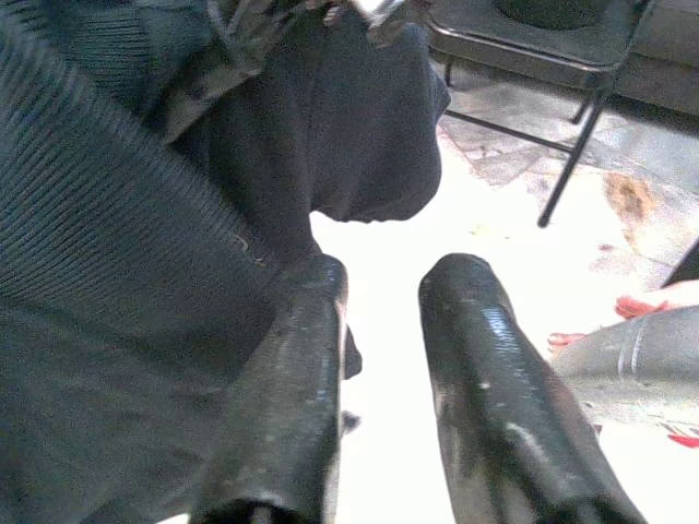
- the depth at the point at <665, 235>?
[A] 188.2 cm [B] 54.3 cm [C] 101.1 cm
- C
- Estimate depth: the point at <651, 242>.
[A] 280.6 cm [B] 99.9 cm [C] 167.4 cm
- B
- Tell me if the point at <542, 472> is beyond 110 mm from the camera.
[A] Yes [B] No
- B
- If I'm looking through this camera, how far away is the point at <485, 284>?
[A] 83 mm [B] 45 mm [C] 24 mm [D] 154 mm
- A
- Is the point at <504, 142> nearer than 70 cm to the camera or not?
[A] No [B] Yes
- A
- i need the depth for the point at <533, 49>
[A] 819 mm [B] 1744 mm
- A
